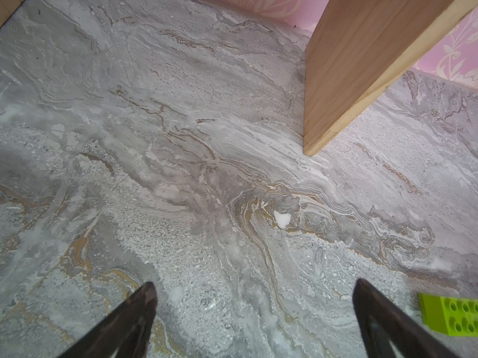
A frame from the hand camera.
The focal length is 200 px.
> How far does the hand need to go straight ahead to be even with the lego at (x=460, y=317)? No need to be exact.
about 6cm
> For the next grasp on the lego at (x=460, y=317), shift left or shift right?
right
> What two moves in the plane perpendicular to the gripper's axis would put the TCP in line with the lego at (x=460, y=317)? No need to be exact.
21cm right, 13cm down
